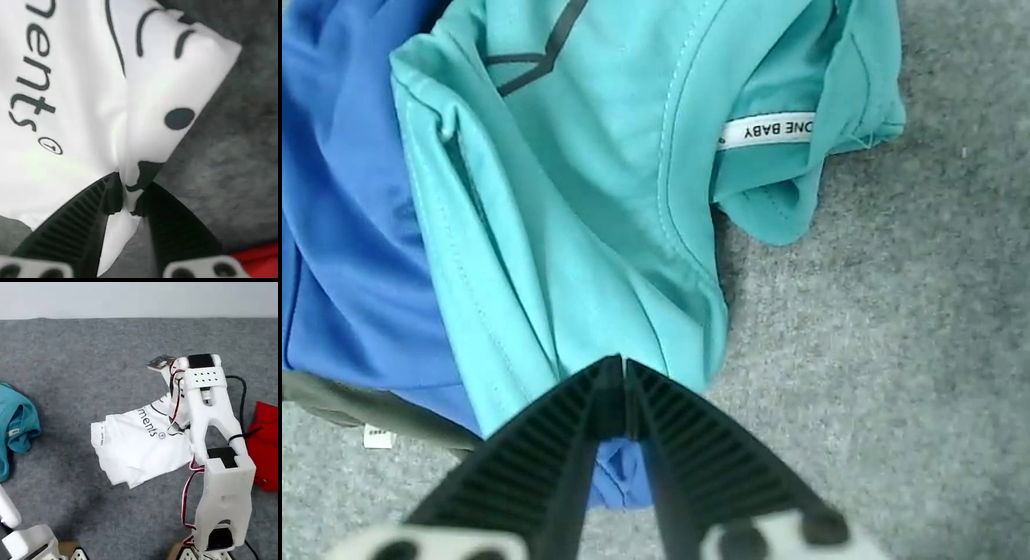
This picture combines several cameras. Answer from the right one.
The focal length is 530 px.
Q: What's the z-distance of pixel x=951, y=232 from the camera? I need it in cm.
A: Pixel x=951, y=232 sits about 20.5 centimetres away.
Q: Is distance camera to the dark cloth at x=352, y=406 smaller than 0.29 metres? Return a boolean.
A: true
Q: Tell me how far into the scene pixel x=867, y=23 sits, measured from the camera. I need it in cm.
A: 16.7 centimetres or so.
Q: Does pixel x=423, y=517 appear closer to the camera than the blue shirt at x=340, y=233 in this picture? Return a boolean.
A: true
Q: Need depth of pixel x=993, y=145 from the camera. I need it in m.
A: Somewhere near 0.197 metres.
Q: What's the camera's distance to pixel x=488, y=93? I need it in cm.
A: I'd estimate 13.1 centimetres.
